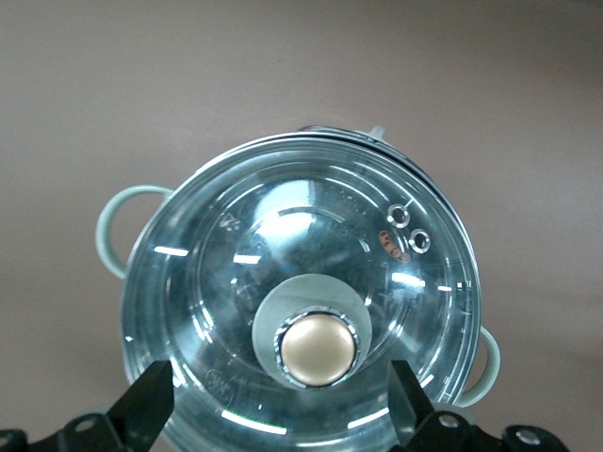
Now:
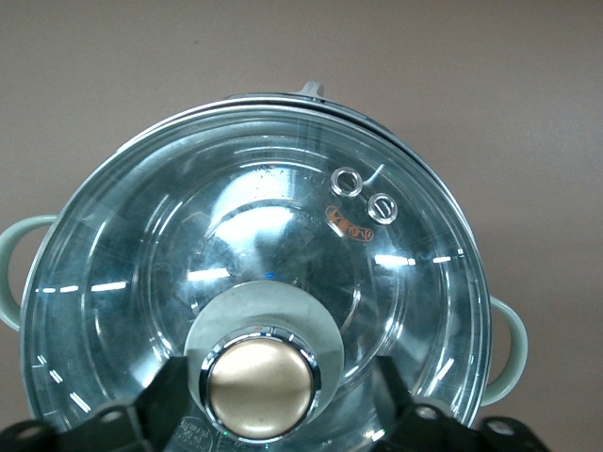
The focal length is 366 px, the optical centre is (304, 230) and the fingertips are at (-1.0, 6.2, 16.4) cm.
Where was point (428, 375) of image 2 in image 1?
[420, 372]
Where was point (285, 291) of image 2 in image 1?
[339, 286]
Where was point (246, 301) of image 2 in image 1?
[311, 287]
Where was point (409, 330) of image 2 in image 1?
[408, 334]
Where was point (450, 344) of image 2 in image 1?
[441, 353]
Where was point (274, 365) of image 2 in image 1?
[331, 335]
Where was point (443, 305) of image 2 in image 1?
[441, 322]
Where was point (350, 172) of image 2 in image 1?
[403, 209]
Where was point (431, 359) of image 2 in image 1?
[423, 359]
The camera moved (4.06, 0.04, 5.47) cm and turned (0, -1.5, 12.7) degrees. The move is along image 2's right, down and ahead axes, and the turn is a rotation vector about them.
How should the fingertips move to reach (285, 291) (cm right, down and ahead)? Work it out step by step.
Match in image 1: (339, 286)
Lens distortion: small
Corrected for the turn = (339, 286) rotated by (0, 1.5, -12.7) degrees = (360, 276)
Shift in x = 360 - 285 = 75 px
Pixels from centre = 360 - 304 = 56 px
Depth = (focal length * move right - pixels from centre * move ahead) / shift = (366 * 4.06 - 56 * 5.47) / 75 = (1485.96 - 306.32) / 75 = 1179.64 / 75 = 15.7 cm
Right of the camera = (x - centre x) * depth / focal length = (285 - 304) * 15.7 / 366 = -0.8 cm
Down from the camera = (y - centre y) * depth / focal length = (291 - 230) * 15.7 / 366 = 2.6 cm
Offset = (right, down, depth) - fingertips = (-0.8, 2.6, 15.7) - (-1.0, 6.2, 16.4) = (0.2, -3.6, -0.7) cm
Between the fingers? no
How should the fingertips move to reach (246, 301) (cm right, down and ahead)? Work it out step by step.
Match in image 1: (311, 287)
Lens distortion: small
Corrected for the turn = (311, 287) rotated by (0, 1.5, -12.7) degrees = (333, 283)
Shift in x = 333 - 246 = 87 px
Pixels from centre = 333 - 304 = 29 px
Depth = (focal length * move right - pixels from centre * move ahead) / shift = (366 * 4.06 - 29 * 5.47) / 87 = (1485.96 - 158.63) / 87 = 1327.33 / 87 = 15.3 cm
Right of the camera = (x - centre x) * depth / focal length = (246 - 304) * 15.3 / 366 = -2.4 cm
Down from the camera = (y - centre y) * depth / focal length = (301 - 230) * 15.3 / 366 = 3.0 cm
Offset = (right, down, depth) - fingertips = (-2.4, 3.0, 15.3) - (-1.0, 6.2, 16.4) = (-1.4, -3.2, -1.1) cm
Between the fingers? no
